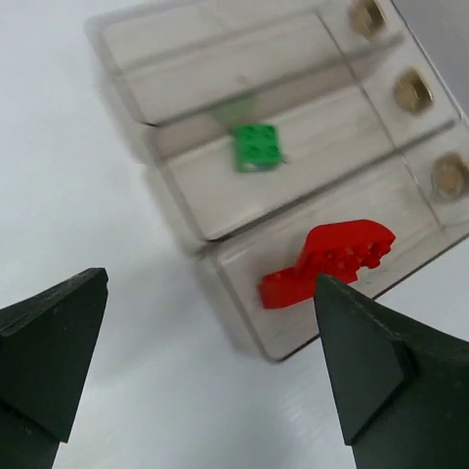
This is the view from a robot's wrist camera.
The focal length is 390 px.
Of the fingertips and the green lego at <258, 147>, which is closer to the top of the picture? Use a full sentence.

The green lego at <258, 147> is nearer the top of the picture than the fingertips.

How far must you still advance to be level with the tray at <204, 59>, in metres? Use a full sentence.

To be level with the tray at <204, 59>, the gripper must still advance 0.238 metres.

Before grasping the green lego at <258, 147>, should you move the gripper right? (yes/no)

Yes.

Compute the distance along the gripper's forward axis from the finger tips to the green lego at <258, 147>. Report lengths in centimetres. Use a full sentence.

Only counting the approach direction, the green lego at <258, 147> is forward of the fingertip plane by 15.8 centimetres.

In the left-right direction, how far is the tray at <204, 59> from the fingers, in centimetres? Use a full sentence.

In the left-right direction, the tray at <204, 59> is displaced from the claw by 1.2 centimetres left.

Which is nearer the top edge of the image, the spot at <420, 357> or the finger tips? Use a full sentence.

The finger tips are nearer the top of the image than the spot at <420, 357>.

